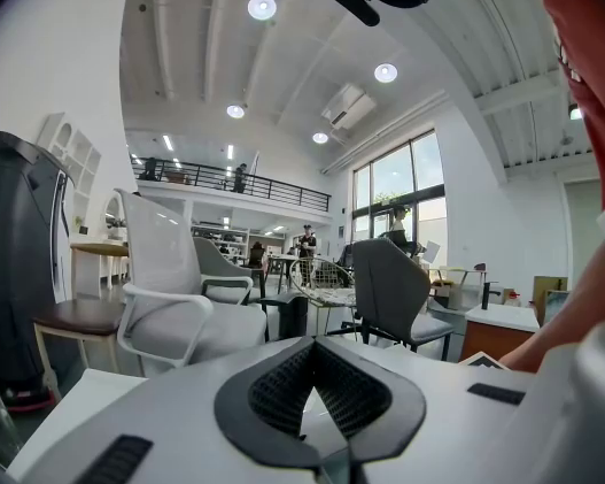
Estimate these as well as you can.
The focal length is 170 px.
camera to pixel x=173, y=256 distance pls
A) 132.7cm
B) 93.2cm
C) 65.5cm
C) 65.5cm
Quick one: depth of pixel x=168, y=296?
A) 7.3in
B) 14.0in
B) 14.0in
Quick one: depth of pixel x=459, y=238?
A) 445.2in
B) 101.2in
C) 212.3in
B) 101.2in
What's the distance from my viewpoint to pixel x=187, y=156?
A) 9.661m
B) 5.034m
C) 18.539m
B) 5.034m
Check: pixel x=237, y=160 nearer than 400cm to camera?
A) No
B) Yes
A) No
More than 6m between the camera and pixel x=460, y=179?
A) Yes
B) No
B) No
